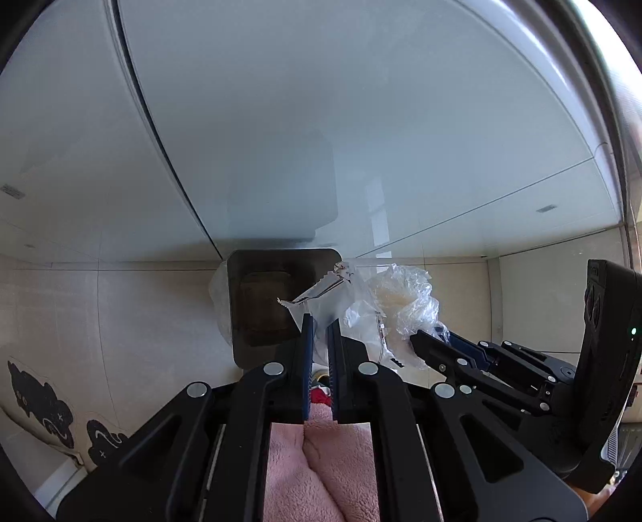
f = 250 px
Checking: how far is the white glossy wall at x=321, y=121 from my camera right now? Somewhere near 13.3 centimetres.
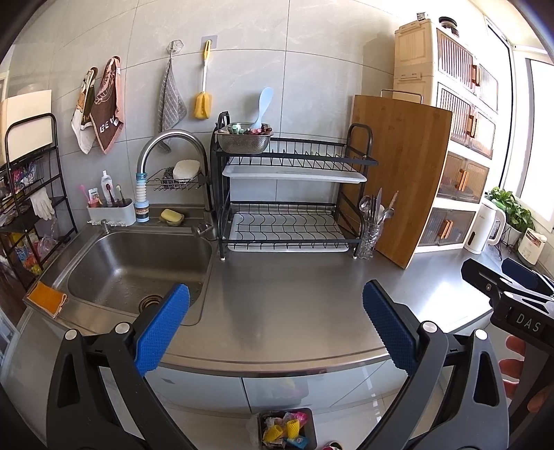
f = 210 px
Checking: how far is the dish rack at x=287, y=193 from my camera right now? Somewhere near 79.5 centimetres.
